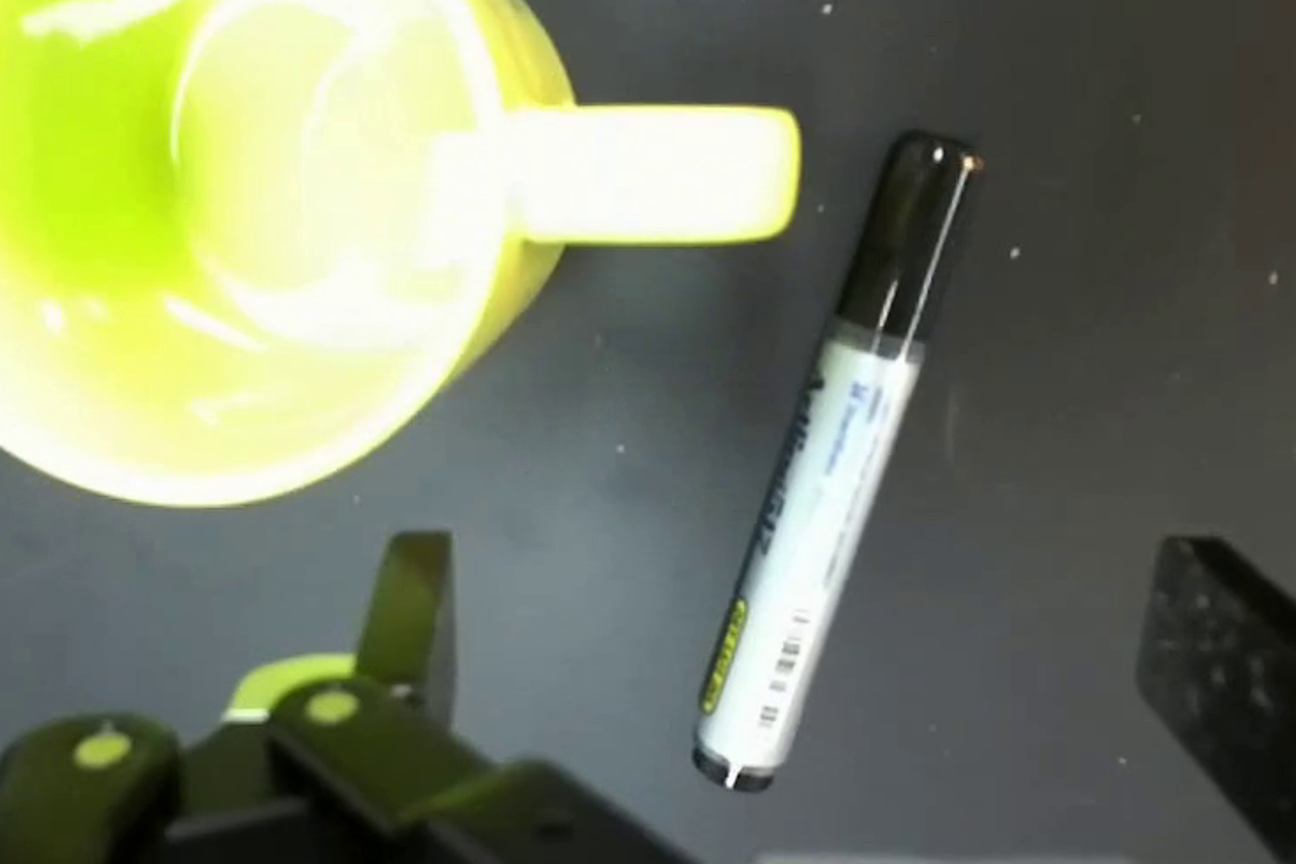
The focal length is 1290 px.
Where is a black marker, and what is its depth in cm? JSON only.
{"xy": [833, 466], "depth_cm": 23.5}
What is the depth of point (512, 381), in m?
0.257
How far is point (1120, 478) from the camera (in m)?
0.248
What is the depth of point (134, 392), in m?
0.193
